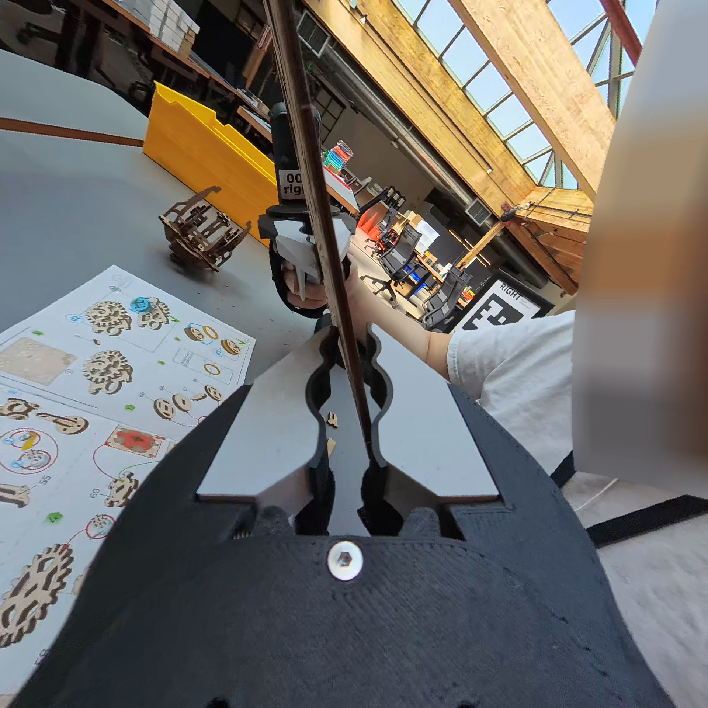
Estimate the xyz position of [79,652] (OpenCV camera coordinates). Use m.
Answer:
(-0.041, 0.044, 0.044)

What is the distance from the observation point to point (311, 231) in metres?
0.286

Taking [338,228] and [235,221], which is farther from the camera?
[235,221]

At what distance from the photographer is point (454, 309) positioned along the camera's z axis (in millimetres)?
2944

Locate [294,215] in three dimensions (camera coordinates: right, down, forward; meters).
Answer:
(-0.056, -0.130, 0.280)

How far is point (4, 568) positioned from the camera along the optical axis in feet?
0.363

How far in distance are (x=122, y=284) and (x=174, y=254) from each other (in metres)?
0.094

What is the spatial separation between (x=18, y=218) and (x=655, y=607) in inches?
22.36

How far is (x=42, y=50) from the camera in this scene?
7.672ft

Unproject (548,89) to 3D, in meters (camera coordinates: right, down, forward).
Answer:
(2.173, -2.962, 3.325)

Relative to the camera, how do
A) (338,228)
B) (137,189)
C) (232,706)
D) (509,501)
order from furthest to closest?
(137,189), (338,228), (509,501), (232,706)

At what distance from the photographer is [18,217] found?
9.45 inches

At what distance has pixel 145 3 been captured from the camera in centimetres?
209.0

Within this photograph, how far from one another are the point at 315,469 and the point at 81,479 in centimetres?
14.1

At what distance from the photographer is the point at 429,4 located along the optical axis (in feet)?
15.787

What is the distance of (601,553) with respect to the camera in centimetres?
24.9

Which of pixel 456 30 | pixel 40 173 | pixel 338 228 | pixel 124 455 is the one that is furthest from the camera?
pixel 456 30

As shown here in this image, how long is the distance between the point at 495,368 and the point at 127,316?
422mm

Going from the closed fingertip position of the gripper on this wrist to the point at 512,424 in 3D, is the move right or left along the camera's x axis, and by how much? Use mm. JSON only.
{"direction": "right", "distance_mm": 187}

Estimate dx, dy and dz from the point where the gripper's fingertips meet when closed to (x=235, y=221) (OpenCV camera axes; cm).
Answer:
(-21.6, -22.8, 39.2)

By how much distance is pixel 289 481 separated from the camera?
0.067 metres

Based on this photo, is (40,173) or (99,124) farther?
(99,124)

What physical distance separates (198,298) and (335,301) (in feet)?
0.917

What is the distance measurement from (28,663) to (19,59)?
2.412ft

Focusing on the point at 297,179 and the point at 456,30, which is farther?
the point at 456,30

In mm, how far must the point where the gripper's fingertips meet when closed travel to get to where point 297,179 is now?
224

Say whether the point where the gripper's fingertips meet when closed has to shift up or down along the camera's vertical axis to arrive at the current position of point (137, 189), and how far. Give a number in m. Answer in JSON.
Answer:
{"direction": "up", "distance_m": 0.204}
